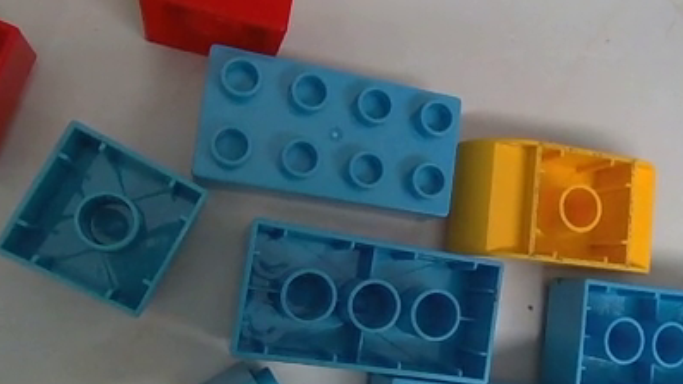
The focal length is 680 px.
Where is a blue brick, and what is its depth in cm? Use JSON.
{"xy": [300, 128], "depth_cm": 16.2}
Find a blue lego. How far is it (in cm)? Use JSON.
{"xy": [105, 217], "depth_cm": 15.0}
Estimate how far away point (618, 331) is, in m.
0.193
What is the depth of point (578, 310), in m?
0.183
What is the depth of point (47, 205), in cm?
14.6
